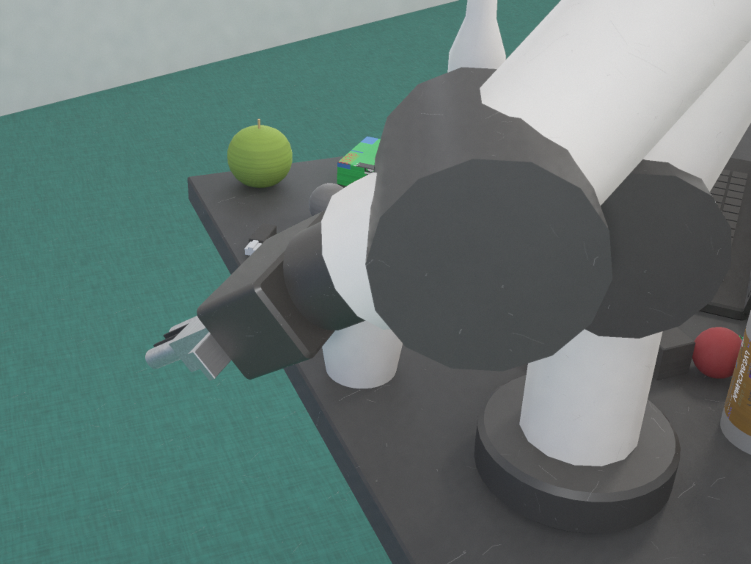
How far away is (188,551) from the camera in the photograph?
5.832 ft

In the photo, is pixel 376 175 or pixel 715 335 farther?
pixel 715 335

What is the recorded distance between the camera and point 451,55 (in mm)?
1026

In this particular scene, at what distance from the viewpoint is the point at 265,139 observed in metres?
1.02

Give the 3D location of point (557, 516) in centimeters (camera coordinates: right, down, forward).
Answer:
(11.6, 15.0, 62.3)

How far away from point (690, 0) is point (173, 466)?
170.7 cm

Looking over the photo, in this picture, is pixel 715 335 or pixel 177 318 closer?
pixel 715 335

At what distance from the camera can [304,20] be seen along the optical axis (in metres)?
4.41

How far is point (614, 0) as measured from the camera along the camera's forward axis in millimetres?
436

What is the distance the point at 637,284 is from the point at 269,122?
123.29 inches

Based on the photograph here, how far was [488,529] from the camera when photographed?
2.071 ft

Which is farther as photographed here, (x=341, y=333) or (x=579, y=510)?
(x=341, y=333)

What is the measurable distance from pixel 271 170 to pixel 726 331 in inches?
19.14

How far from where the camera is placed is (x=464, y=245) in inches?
16.11

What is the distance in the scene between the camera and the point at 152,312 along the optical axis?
2.46 m

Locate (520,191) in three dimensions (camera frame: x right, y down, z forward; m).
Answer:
(0.059, -0.037, 0.396)

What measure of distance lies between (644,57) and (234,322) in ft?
0.82

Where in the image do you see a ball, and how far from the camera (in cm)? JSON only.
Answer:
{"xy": [716, 352], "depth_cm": 75.9}
